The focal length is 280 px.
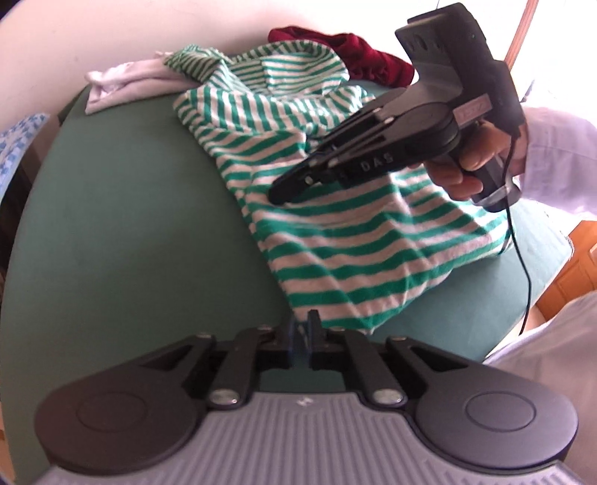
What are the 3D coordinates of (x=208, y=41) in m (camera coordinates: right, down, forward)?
(-0.251, -0.524, 0.525)

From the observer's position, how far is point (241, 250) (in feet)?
0.739

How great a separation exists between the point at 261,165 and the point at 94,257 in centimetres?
18.7

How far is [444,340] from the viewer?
8.01 inches

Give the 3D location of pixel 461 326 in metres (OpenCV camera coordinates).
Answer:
(0.137, 0.069, 0.214)

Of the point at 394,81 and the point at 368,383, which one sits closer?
the point at 368,383

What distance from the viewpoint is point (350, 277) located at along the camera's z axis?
20.6 centimetres

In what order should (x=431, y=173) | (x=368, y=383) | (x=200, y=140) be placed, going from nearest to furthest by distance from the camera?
(x=368, y=383)
(x=431, y=173)
(x=200, y=140)

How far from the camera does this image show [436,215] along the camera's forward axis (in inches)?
9.69

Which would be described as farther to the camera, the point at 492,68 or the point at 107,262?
the point at 107,262

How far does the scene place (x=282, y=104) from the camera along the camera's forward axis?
1.149ft

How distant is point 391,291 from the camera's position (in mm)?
200

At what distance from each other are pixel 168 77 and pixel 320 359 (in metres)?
0.506

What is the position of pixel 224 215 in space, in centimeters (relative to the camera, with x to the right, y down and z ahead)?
(-7.5, -3.1, 24.5)

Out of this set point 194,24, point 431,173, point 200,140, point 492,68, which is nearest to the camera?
point 492,68

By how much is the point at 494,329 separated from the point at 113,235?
36.7cm

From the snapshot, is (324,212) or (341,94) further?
(341,94)

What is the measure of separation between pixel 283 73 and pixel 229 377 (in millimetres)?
518

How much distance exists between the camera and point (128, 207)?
0.753ft

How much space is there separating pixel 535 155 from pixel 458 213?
10.1 cm

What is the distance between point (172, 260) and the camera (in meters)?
0.207

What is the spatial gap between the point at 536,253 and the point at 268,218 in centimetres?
37.7

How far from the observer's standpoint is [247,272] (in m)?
0.214
